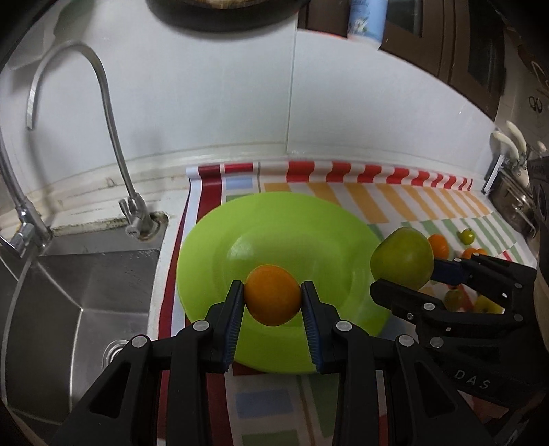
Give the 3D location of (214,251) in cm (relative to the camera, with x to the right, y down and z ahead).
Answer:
(-6.0, 2.0, 21.3)

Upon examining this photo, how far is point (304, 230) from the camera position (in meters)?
0.25

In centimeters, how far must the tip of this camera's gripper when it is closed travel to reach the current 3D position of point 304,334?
6.3

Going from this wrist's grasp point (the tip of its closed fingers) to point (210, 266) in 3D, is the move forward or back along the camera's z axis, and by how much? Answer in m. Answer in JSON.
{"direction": "forward", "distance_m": 0.069}

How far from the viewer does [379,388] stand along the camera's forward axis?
0.13 meters

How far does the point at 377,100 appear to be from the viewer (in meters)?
0.27

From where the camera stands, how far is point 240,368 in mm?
143

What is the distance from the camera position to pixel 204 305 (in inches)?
6.47

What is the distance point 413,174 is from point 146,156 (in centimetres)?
50.0

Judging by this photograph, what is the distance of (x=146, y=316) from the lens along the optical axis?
0.588 feet

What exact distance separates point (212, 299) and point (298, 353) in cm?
8.5

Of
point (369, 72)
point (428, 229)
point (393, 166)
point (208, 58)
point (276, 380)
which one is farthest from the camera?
point (393, 166)

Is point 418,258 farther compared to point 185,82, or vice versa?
point 185,82

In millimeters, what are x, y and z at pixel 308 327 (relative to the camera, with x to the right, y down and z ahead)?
(17, 45, 93)

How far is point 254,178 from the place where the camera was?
324 mm

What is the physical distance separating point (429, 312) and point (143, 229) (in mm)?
318

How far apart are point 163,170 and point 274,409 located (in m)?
0.34

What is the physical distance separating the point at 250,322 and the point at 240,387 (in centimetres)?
5.7

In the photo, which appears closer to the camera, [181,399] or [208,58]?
[181,399]

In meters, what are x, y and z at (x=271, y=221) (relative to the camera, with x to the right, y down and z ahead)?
(0.000, -0.014, 0.253)

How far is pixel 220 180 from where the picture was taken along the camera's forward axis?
31.7 cm

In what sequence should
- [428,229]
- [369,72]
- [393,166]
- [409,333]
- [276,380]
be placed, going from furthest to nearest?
1. [393,166]
2. [428,229]
3. [369,72]
4. [409,333]
5. [276,380]

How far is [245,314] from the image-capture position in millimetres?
170

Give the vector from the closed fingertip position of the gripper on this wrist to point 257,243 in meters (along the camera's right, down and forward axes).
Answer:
(-0.016, -0.023, 0.103)

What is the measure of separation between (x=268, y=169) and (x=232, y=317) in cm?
26.6

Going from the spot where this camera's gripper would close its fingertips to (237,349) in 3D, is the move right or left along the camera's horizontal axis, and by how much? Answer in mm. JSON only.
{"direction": "left", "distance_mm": 25}

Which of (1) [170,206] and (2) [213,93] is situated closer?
(2) [213,93]
